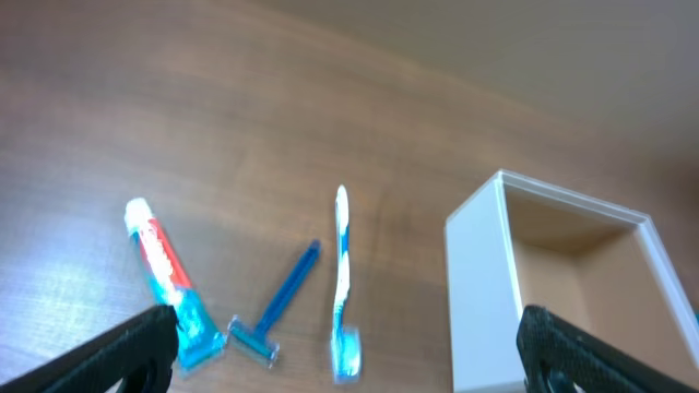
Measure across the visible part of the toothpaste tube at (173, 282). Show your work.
Actual span ≈ 14.9 cm
Endpoints: (137, 198), (206, 359)
Span in pixels = √((206 − 137)² + (359 − 198)²) = 175 px
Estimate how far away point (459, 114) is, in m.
0.55
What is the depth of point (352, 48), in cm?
55.4
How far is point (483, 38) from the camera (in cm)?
54.0
